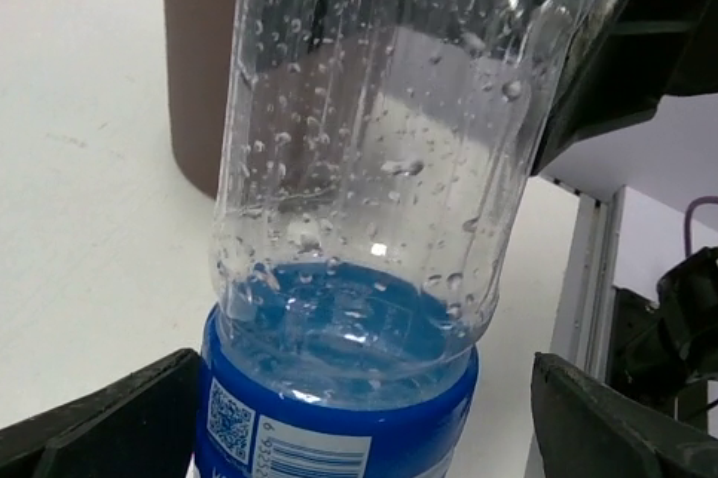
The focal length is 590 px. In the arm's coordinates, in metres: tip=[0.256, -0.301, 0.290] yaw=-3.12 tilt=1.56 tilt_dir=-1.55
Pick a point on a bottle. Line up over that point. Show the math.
Bottle: at (400, 63)
Spot straight below the gripper: (366, 365)
Offset right in the image ≈ -0.018 m (measured in the arm's xy plane; from this camera angle, the point appears right of the landing spot)
Offset up in the image ≈ 0.005 m
Image right, in the arm's axes = (cos(yaw), sin(yaw)) = (cos(-3.12), sin(-3.12)) = (-1.000, -0.022)
Image up, in the arm's axes = (-sin(yaw), cos(yaw)) = (0.022, -1.000)
Move = offset right · image right + offset up · image up = -0.018 · (-1.000, -0.022) + 0.005 · (0.022, -1.000) = (0.018, -0.005) m
Target = tip + move = (0.256, -0.301) + (0.018, -0.005) = (0.274, -0.306) m
Distance to move = √(0.018² + (-0.005)²) = 0.019 m
Lined up already (within 0.02 m)? 0.019 < 0.02, so yes
